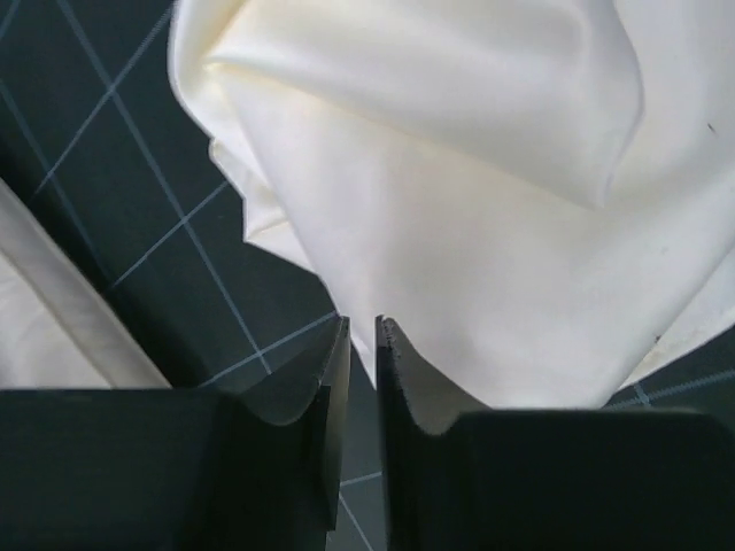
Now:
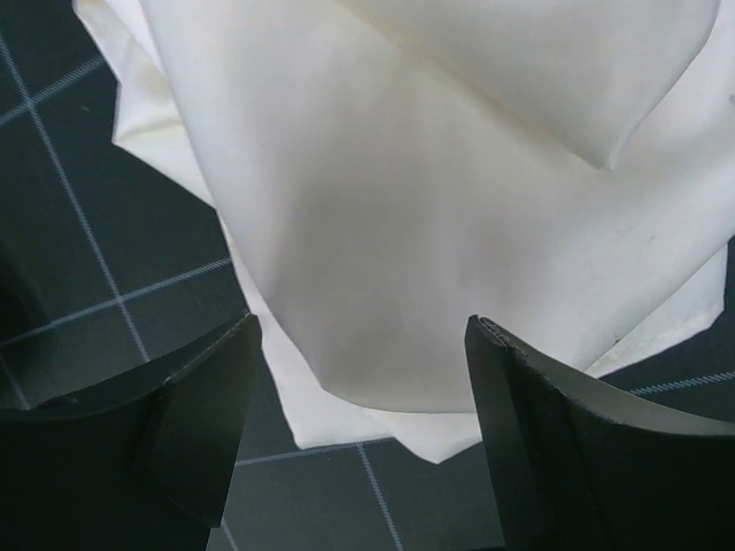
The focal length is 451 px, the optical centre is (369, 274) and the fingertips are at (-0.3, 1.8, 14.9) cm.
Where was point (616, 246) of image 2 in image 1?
[635, 260]
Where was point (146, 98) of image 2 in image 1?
[262, 206]
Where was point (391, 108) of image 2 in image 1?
[433, 191]
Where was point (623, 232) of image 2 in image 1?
[638, 249]
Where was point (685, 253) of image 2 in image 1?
[699, 256]
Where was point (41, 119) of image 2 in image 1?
[193, 230]
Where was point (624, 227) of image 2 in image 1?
[638, 245]
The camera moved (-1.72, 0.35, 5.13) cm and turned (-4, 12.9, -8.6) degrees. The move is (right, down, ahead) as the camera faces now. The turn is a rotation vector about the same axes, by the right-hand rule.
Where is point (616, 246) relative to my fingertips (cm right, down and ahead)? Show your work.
In image 1: (635, 260)
Lens distortion: small
With the camera's turn undone = (635, 260) rotated by (4, -12.9, 8.6) degrees = (514, 260)
Disparity in x = 514 - 616 = -102 px
Pixels from centre = 514 - 369 = 145 px
Depth = (focal length * move right - pixels from centre * move ahead) / disparity = (451 * (-1.72) - 145 * 5.13) / (-102) = (-775.72 - 743.85) / (-102) = -1519.57 / (-102) = 14.9 cm
Right of the camera = (x - centre x) * depth / focal length = (616 - 369) * 14.9 / 451 = 8.2 cm
Down from the camera = (y - centre y) * depth / focal length = (246 - 274) * 14.9 / 451 = -0.9 cm
From the fingertips = (right, down, depth) - fingertips = (8.2, -0.9, 14.9) - (-0.3, 1.8, 14.9) = (8.5, -2.7, 0.0) cm
Would closing now pinch that exact spot? no
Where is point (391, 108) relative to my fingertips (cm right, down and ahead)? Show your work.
In image 1: (433, 191)
Lens distortion: small
With the camera's turn undone = (433, 191) rotated by (4, -12.9, 8.6) degrees = (346, 162)
Disparity in y = 162 - 108 = 54 px
Pixels from centre = 162 - 274 = -112 px
Depth = (focal length * move down - pixels from centre * move ahead) / disparity = (451 * 0.35 - (-112) * 5.13) / 54 = (157.85 - (-574.56)) / 54 = 732.41 / 54 = 13.6 cm
Right of the camera = (x - centre x) * depth / focal length = (391 - 369) * 13.6 / 451 = 0.7 cm
Down from the camera = (y - centre y) * depth / focal length = (108 - 274) * 13.6 / 451 = -5.0 cm
From the fingertips = (right, down, depth) - fingertips = (0.7, -5.0, 13.6) - (-0.3, 1.8, 14.9) = (1.0, -6.8, -1.3) cm
Would closing now pinch that exact spot? no
